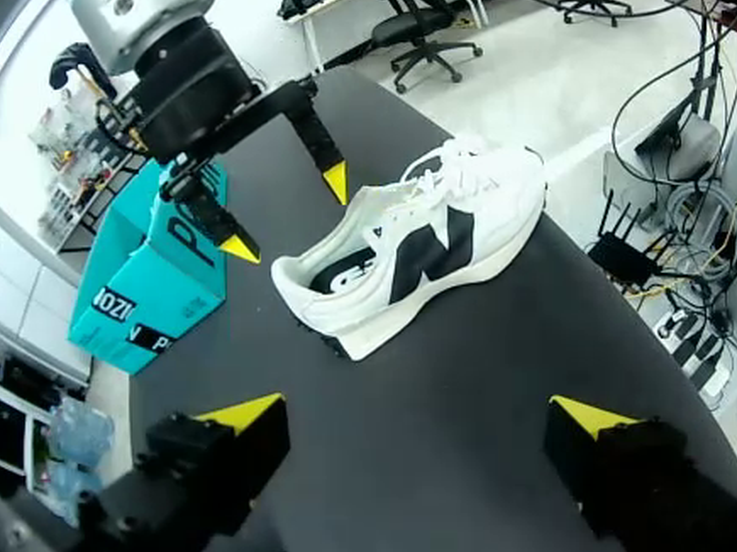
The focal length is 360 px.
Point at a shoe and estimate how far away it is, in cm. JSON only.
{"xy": [421, 236], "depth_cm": 30.2}
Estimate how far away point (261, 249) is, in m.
0.510
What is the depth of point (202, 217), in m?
0.248
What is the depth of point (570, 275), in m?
0.317
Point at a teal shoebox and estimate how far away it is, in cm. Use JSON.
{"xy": [153, 281], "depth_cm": 39.7}
